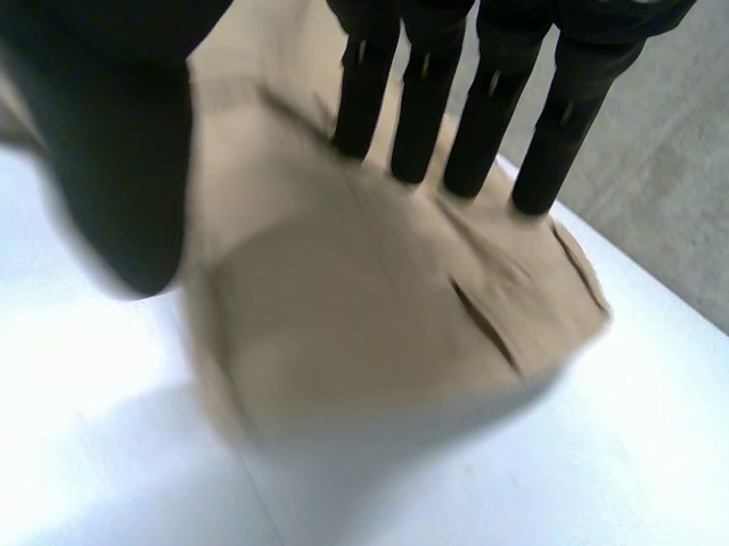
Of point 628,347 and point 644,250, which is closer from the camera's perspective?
point 628,347

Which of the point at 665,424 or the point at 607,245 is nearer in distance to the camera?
the point at 665,424

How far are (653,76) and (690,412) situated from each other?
1.276 ft

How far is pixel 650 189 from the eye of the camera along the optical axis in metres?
0.528

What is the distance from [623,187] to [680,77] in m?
0.129

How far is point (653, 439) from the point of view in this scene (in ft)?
0.969

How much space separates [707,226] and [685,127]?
11.4 centimetres

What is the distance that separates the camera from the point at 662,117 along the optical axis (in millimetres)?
512

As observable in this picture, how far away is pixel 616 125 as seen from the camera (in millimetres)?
547

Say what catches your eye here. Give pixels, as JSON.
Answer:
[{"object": "tan cloth", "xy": [365, 307]}]

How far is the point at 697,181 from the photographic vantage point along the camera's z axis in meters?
0.494

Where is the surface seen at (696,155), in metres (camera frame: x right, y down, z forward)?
(0.373, -0.127, 0.493)

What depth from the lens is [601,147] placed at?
1.843 ft

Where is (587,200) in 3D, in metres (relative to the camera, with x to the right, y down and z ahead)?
(0.296, -0.090, 0.583)

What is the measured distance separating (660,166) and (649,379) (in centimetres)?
29.6

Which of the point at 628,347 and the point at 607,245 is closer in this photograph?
the point at 628,347

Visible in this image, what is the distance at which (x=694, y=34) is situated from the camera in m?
0.483

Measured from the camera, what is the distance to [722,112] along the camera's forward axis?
0.472 m
